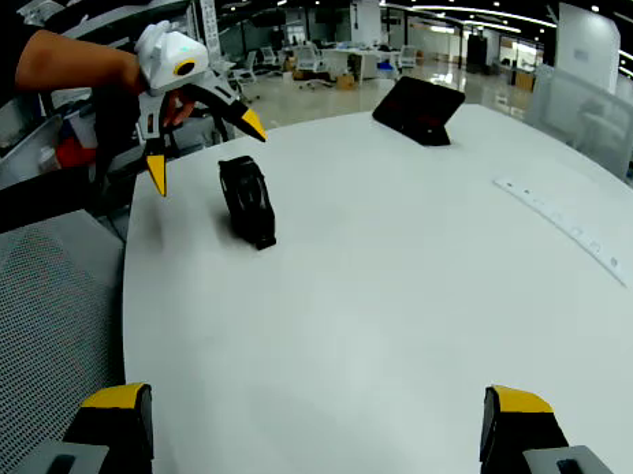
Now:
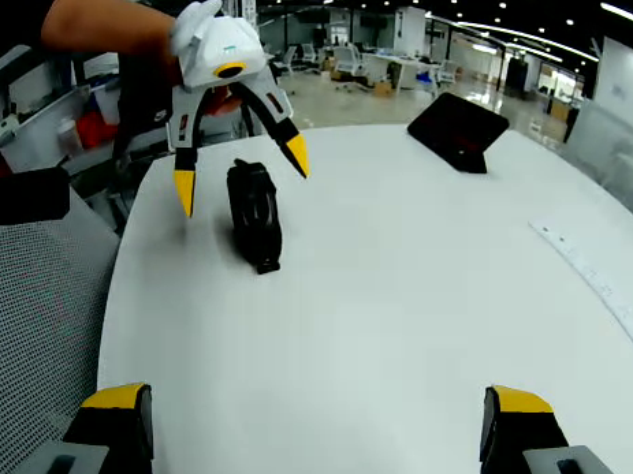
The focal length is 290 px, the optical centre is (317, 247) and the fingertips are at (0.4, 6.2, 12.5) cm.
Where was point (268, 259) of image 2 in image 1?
[265, 235]
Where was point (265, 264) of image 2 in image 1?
[263, 240]
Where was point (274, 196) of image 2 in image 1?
[263, 180]
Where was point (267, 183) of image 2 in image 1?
[256, 171]
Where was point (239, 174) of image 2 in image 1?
[230, 166]
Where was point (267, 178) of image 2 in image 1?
[255, 166]
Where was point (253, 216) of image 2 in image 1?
[248, 199]
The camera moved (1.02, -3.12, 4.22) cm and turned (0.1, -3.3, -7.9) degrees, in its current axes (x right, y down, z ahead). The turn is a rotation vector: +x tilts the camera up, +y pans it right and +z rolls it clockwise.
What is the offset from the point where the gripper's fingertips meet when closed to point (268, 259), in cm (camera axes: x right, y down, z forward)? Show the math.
Match in image 1: (265, 235)
Lens distortion: small
Without the rotation = (265, 235) rotated by (-0.1, 3.3, 7.9) degrees = (284, 230)
Disparity in y = 230 - 259 = -29 px
Pixels from centre = 230 - 247 = -17 px
Depth = (focal length * move down - pixels from centre * move ahead) / disparity = (290 * (-3.12) - (-17) * 4.22) / (-29) = (-904.8 - (-71.74)) / (-29) = -833.06 / (-29) = 28.7 cm
Right of the camera = (x - centre x) * depth / focal length = (268 - 317) * 28.7 / 290 = -4.8 cm
Down from the camera = (y - centre y) * depth / focal length = (259 - 247) * 28.7 / 290 = 1.2 cm
From the fingertips = (right, down, depth) - fingertips = (-4.8, 1.2, 28.7) - (0.4, 6.2, 12.5) = (-5.2, -5.0, 16.2) cm
Between the fingers? no
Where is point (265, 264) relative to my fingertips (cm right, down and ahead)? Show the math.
Match in image 1: (263, 240)
Lens distortion: small
Without the rotation = (263, 240) rotated by (-0.1, 3.3, 7.9) degrees = (281, 234)
Disparity in y = 234 - 264 = -30 px
Pixels from centre = 234 - 247 = -13 px
Depth = (focal length * move down - pixels from centre * move ahead) / disparity = (290 * (-3.12) - (-13) * 4.22) / (-30) = (-904.8 - (-54.86)) / (-30) = -849.94 / (-30) = 28.3 cm
Right of the camera = (x - centre x) * depth / focal length = (265 - 317) * 28.3 / 290 = -5.1 cm
Down from the camera = (y - centre y) * depth / focal length = (264 - 247) * 28.3 / 290 = 1.7 cm
From the fingertips = (right, down, depth) - fingertips = (-5.1, 1.7, 28.3) - (0.4, 6.2, 12.5) = (-5.5, -4.5, 15.8) cm
Between the fingers? no
